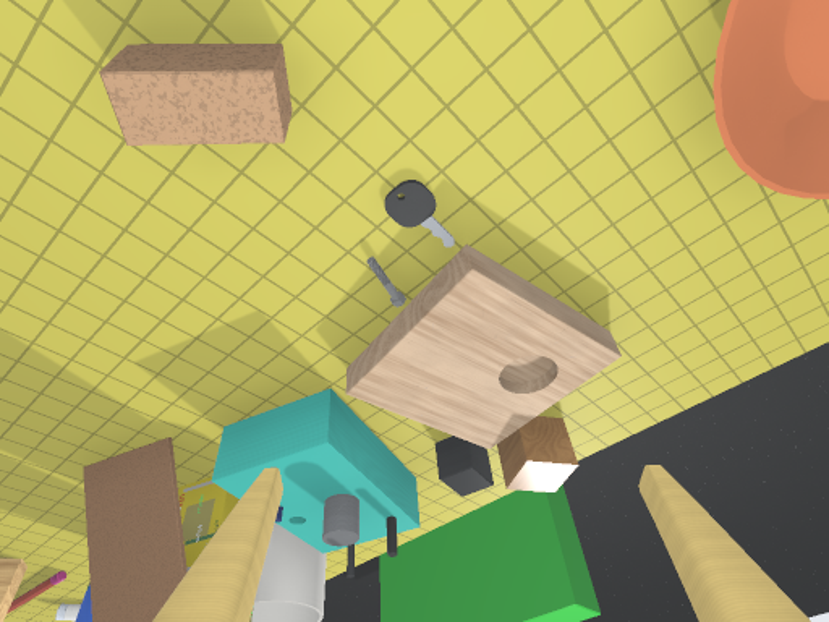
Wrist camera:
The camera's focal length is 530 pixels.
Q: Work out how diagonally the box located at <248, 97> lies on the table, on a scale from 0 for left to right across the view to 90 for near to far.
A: 1 deg
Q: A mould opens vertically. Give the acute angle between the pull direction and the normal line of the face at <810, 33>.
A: 0 deg
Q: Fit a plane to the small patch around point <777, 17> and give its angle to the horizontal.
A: 24 deg
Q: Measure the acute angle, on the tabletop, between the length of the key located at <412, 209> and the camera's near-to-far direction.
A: 36 deg
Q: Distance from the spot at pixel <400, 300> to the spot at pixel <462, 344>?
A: 0.045m
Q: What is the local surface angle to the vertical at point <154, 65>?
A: 2 deg
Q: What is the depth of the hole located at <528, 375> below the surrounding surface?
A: 0.010m
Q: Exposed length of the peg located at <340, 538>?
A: 0.027m
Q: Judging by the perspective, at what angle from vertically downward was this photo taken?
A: 43 deg
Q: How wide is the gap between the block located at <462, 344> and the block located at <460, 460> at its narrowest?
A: 0.012m
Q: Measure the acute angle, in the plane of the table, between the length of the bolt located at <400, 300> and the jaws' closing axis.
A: 65 deg
